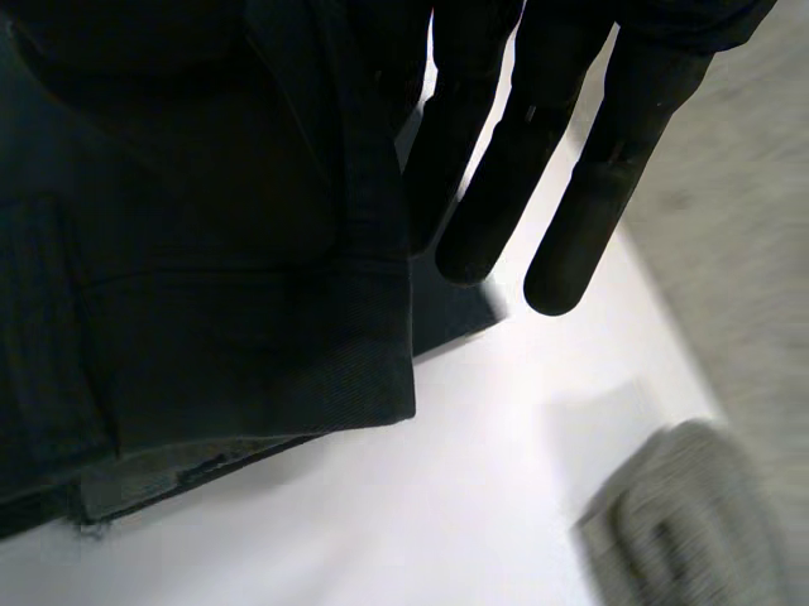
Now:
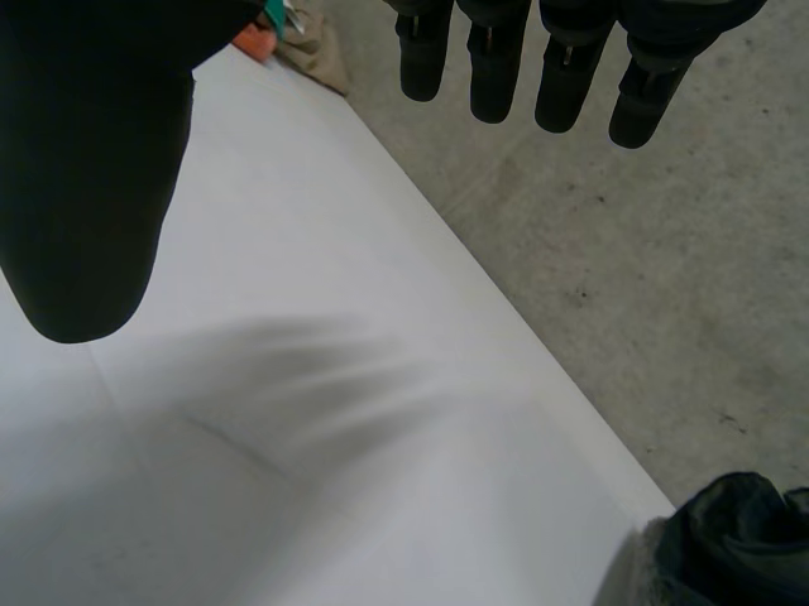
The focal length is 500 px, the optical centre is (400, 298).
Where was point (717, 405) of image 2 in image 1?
[793, 330]
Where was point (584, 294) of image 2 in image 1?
[684, 198]
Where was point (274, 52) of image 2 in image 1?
out of view
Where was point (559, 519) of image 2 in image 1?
[594, 408]
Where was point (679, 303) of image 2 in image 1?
[786, 223]
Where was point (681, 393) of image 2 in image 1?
[760, 312]
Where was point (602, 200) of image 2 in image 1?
[733, 96]
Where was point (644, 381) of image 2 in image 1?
[723, 295]
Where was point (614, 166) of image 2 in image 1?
[760, 56]
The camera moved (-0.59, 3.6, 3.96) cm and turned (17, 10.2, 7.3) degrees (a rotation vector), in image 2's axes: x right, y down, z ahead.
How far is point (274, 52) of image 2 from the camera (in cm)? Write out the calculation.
Same point in image 1: out of view, so can't triangulate
Depth ≈ 65.3 cm
